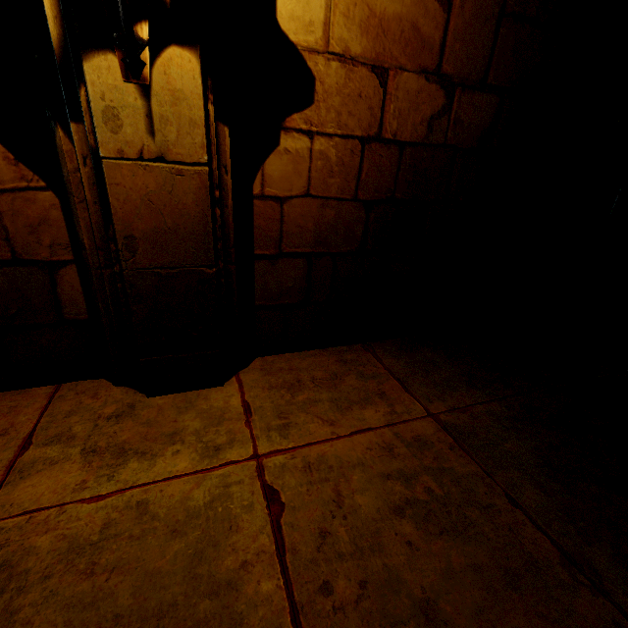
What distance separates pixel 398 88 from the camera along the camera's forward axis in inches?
77.9

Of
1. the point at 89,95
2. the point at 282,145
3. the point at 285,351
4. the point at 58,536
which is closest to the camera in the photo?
the point at 58,536

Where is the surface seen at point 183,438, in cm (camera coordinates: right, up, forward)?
(-70, -67, 168)

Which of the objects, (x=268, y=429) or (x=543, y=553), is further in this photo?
(x=268, y=429)

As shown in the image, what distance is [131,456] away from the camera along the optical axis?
1558mm

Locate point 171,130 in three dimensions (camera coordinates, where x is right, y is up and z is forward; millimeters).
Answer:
(-653, 841, 1436)

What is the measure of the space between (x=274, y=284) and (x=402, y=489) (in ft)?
4.80

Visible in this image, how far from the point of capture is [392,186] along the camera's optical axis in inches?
88.0

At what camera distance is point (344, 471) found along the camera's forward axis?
1557 mm

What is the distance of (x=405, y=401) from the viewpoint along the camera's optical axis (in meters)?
2.07

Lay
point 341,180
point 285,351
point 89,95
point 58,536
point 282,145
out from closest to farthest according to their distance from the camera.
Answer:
point 58,536
point 89,95
point 282,145
point 341,180
point 285,351

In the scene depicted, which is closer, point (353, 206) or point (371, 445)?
point (371, 445)

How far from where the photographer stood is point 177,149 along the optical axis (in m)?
1.47

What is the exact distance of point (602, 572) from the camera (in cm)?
122

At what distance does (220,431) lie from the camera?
1.74 meters

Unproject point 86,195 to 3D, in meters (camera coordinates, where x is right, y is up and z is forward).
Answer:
(-1.12, 0.58, 1.55)

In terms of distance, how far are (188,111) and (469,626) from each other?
228cm

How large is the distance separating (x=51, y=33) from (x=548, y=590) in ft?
9.53

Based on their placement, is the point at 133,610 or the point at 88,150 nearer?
the point at 133,610

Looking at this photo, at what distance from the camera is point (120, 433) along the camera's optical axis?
169cm

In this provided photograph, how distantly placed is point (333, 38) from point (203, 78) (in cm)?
84

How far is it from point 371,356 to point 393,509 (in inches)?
50.4

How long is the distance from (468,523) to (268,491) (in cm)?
89
